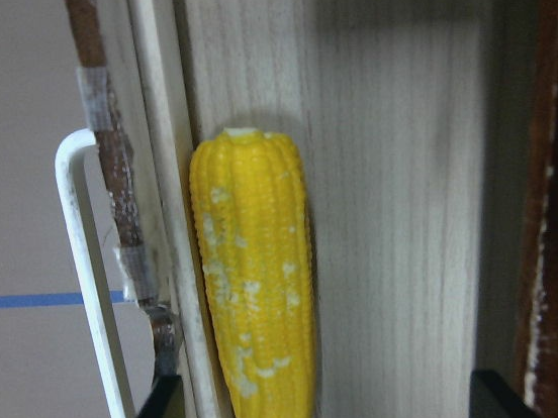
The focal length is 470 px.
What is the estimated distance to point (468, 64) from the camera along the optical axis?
218 mm

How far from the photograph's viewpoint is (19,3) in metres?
0.318

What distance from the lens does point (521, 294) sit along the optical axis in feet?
0.528

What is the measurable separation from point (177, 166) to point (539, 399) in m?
0.160

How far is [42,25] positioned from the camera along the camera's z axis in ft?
1.055

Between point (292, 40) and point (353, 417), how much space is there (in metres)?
0.206

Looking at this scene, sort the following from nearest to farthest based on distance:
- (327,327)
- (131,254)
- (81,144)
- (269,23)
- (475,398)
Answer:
(475,398) < (131,254) < (81,144) < (269,23) < (327,327)

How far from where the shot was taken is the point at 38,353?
0.378 m

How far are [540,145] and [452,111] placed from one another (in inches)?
3.32

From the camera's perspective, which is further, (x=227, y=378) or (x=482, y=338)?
(x=482, y=338)

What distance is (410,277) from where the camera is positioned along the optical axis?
0.244 meters

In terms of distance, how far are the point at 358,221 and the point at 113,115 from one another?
131 millimetres

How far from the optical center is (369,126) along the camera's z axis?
0.740 ft

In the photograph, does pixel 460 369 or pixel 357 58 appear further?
pixel 460 369

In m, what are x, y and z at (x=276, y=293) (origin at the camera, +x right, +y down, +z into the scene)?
(-0.001, 0.035, 0.194)

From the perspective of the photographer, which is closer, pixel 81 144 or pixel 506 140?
pixel 81 144

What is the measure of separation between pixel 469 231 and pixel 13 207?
31.4 centimetres

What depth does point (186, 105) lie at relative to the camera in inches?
8.34

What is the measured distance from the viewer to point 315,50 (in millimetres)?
216

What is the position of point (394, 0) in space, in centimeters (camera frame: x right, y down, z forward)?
(5.2, -9.4, 21.1)

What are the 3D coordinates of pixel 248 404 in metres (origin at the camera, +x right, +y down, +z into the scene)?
(-0.014, 0.090, 0.215)

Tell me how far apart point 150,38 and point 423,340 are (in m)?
0.201

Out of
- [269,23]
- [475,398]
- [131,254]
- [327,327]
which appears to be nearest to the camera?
[475,398]
